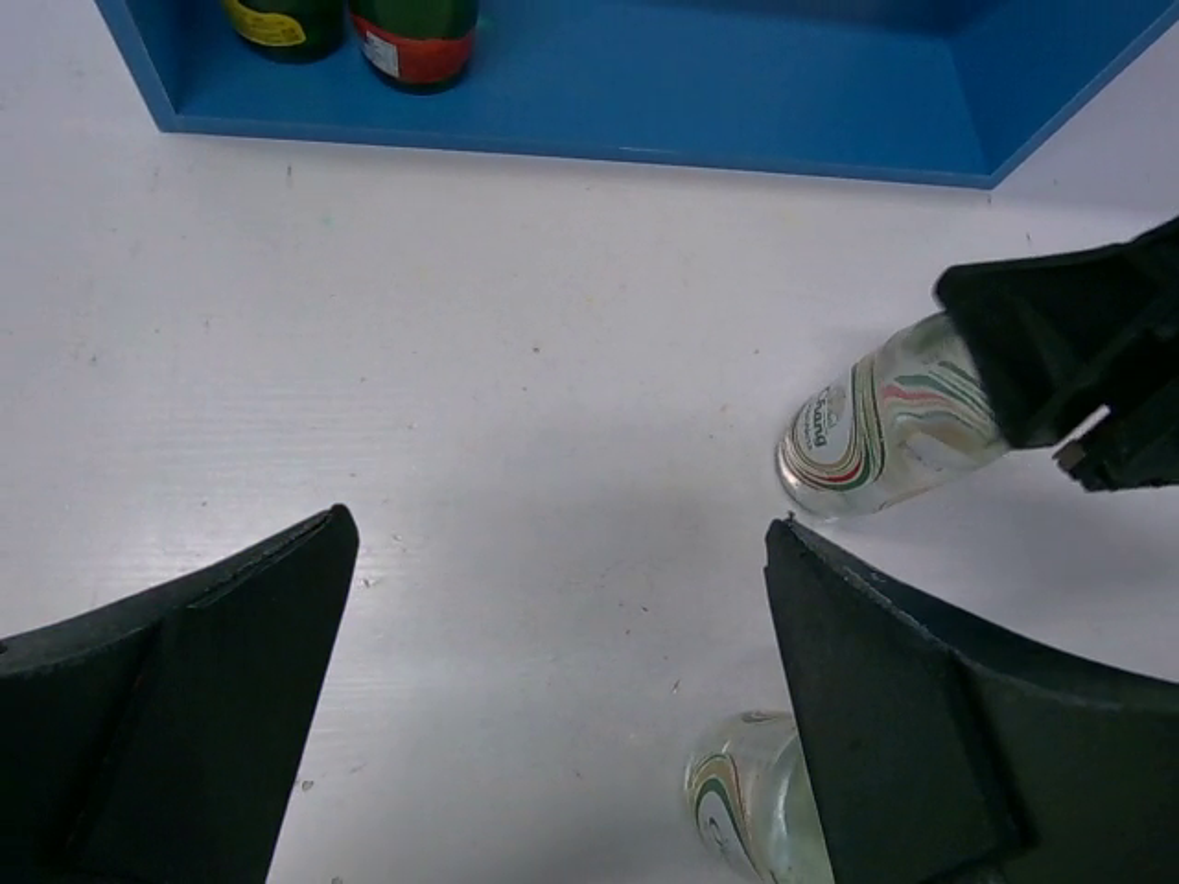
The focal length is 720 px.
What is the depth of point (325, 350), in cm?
35.4
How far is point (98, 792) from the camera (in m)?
0.073
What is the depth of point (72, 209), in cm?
35.1
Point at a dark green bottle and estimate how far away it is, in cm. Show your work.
Location: (280, 28)
Endpoints: (236, 31), (343, 31)
Size in pixels = 343 − 236 = 107 px
Real size ≈ 5.3 cm
Distance = focal length × real size / size in pixels = 720 × 5.3 / 107 = 35.7 cm
